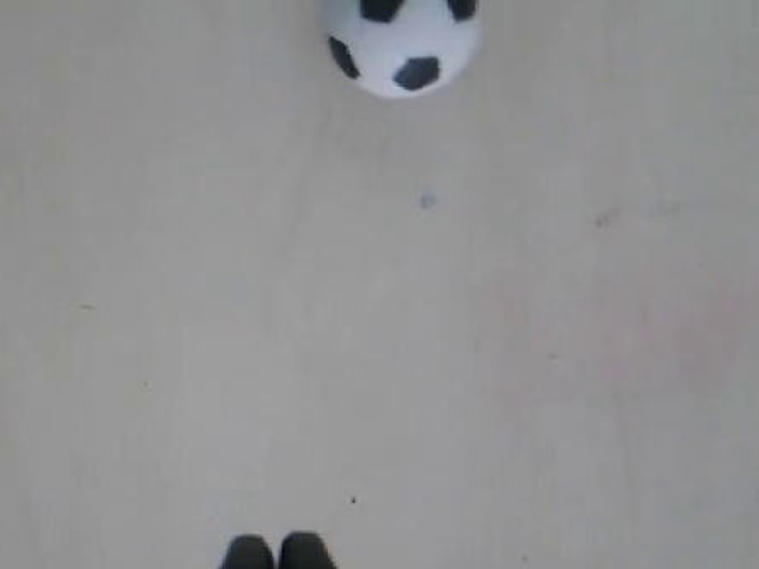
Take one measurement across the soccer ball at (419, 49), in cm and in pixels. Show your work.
Actual size ~ 3.2 cm
Endpoints: (330, 49), (474, 49)
Apparent size = 474 - 330 = 144 px
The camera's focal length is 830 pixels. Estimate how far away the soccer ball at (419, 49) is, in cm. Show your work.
Distance = focal length * actual size / apparent size = 830 * 3.2 / 144 = 18.4 cm
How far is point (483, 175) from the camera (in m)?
0.222
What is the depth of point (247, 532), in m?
0.240
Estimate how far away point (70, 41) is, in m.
0.198
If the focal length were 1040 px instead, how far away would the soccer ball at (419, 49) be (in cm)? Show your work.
Distance = focal length * actual size / apparent size = 1040 * 3.2 / 144 = 23.1 cm
